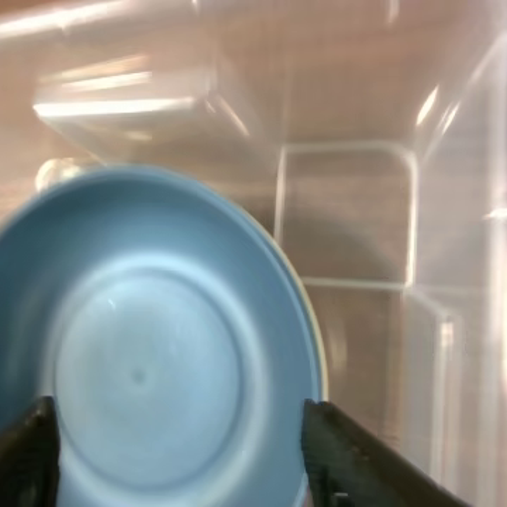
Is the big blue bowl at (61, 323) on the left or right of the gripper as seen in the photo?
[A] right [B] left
[B]
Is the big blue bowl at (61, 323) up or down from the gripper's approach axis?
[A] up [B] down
[B]
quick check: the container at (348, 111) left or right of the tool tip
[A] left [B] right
[B]
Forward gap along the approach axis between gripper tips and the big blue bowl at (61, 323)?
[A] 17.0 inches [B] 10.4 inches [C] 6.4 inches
[C]
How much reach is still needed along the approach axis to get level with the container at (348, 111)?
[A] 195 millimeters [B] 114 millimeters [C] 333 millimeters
[A]
